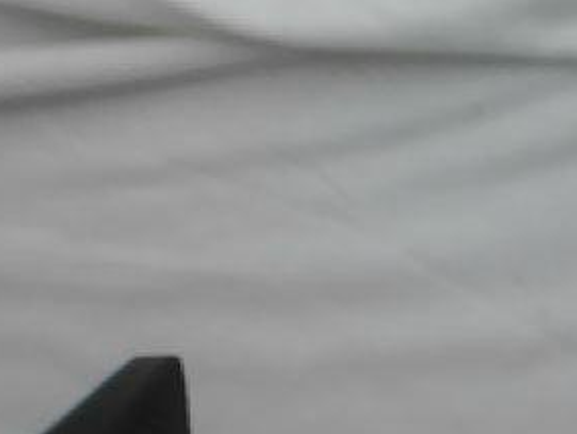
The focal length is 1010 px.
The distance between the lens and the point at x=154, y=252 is 0.29 metres.
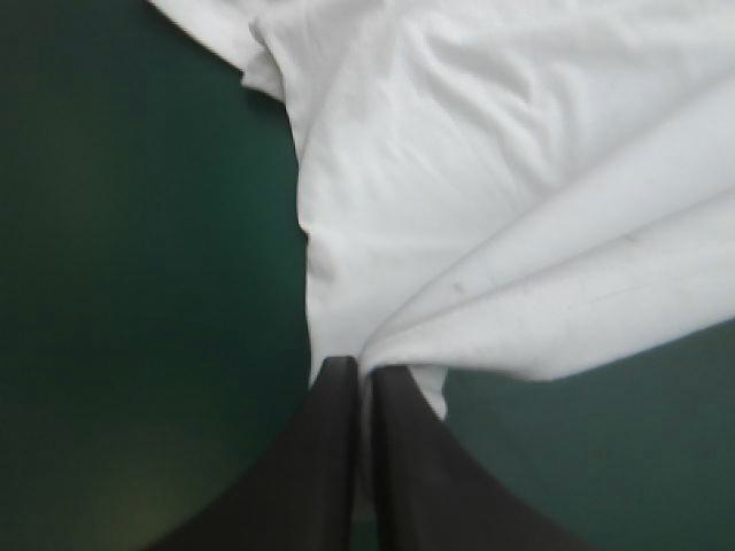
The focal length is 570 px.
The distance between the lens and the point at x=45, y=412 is 0.29 metres.
